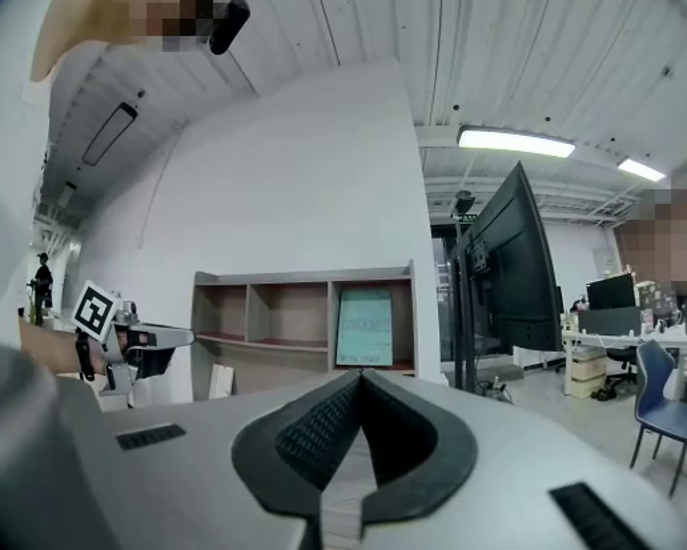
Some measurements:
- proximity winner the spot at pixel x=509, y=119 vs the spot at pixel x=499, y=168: the spot at pixel x=509, y=119
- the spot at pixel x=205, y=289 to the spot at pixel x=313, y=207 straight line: 60.8 centimetres
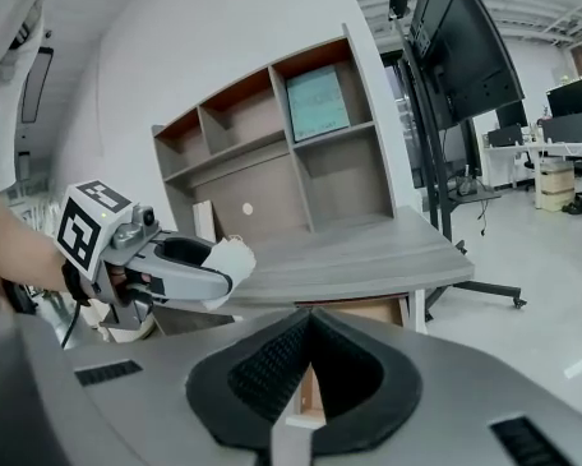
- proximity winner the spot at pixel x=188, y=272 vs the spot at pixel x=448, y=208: the spot at pixel x=188, y=272
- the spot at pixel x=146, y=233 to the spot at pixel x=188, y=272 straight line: 8.3 centimetres
